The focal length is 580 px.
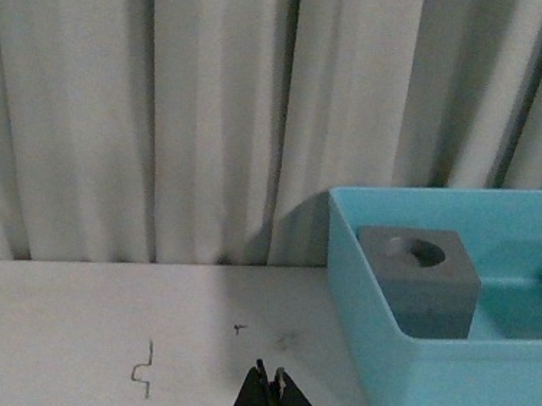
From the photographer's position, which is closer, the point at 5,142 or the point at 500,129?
the point at 5,142

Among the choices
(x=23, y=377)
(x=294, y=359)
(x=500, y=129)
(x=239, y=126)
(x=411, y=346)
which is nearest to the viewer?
(x=411, y=346)

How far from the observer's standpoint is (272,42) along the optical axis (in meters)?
0.503

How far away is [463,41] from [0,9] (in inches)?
15.62

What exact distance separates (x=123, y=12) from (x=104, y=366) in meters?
0.296

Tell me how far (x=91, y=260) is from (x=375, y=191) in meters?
0.301

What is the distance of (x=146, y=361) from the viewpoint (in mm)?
477

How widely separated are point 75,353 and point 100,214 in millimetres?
151

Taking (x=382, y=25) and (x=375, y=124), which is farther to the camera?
(x=375, y=124)

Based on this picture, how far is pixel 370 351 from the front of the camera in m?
0.441

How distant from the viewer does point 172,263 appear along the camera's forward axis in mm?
617

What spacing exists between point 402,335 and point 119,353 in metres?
0.246

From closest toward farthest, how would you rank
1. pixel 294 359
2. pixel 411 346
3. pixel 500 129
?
pixel 411 346 < pixel 294 359 < pixel 500 129

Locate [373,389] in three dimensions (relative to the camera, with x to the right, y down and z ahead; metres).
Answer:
(0.077, 0.141, 0.436)

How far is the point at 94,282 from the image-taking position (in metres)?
0.577

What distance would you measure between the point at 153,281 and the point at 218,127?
0.577 ft

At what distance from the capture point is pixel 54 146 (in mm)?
522

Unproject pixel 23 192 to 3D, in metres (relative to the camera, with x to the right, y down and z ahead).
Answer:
(-0.241, -0.011, 0.543)

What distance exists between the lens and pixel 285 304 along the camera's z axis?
22.39 inches

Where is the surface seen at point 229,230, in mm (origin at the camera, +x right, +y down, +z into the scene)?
(-44, 29, 598)

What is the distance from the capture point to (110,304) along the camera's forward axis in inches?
21.49

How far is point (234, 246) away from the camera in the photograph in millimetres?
610
